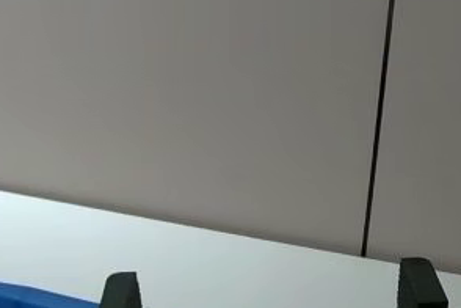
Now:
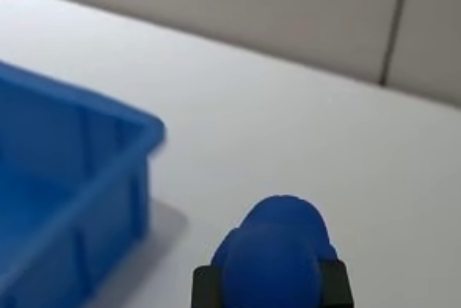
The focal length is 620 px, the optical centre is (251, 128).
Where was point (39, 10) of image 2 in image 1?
[41, 214]
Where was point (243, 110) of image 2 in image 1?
[249, 297]
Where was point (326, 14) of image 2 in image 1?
[310, 197]
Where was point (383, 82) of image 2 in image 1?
[364, 253]
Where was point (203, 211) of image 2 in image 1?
out of view
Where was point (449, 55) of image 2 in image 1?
[424, 224]
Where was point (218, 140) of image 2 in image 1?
out of view
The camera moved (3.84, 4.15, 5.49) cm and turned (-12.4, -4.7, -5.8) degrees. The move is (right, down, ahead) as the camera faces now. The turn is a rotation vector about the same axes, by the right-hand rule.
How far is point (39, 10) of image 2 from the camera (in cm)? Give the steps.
Match in image 1: (41, 214)
Lens distortion: small
Corrected for the turn = (41, 214) rotated by (12.4, 4.7, 5.8) degrees = (96, 60)
Parallax in x = 96 - 39 = 57 px
Pixels from centre = 96 - 251 = -155 px
Depth = (focal length × move right - pixels from centre × move ahead) / parallax = (620 × 3.84 - (-155) × 5.49) / 57 = (2380.8 - (-850.95)) / 57 = 3231.75 / 57 = 56.7 cm
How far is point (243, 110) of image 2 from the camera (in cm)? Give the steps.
Match in image 1: (249, 297)
Lens distortion: small
Corrected for the turn = (249, 297) rotated by (12.4, 4.7, 5.8) degrees = (289, 161)
Parallax in y = 161 - 110 = 51 px
Pixels from centre = 161 - 128 = 33 px
Depth = (focal length × move down - pixels from centre × move ahead) / parallax = (620 × 4.15 - 33 × 5.49) / 51 = (2573 - 181.17) / 51 = 2391.83 / 51 = 46.9 cm
